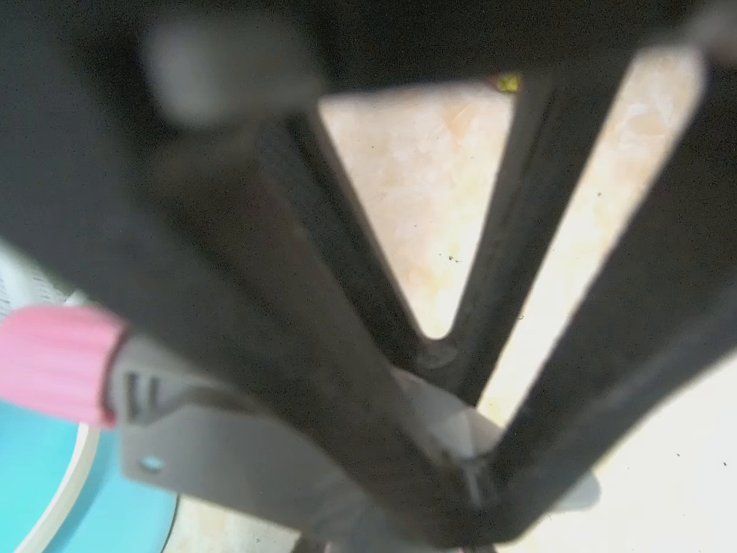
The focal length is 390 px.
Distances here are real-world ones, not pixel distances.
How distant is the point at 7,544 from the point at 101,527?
0.05m

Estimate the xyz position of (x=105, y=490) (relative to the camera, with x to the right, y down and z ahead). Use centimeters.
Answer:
(-17.3, 13.3, 25.0)

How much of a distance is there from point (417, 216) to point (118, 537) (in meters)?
0.31

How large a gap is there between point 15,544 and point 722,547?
0.36m

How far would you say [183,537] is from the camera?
0.29m

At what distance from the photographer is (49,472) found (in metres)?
0.22

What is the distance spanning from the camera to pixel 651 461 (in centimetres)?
20.6

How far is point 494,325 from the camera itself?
2.62 inches

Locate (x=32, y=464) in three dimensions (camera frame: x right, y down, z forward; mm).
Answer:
(-190, 100, 216)

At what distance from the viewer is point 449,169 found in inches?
13.38

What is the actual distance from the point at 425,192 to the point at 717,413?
0.24 metres

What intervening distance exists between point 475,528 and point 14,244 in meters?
0.05

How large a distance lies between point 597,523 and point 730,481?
7.0 cm

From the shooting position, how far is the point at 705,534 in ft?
0.61

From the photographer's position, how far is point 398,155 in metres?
0.37

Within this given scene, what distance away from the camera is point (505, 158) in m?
0.06

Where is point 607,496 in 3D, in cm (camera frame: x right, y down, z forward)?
(13.5, 11.6, 20.6)

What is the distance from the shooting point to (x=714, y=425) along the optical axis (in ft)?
0.67
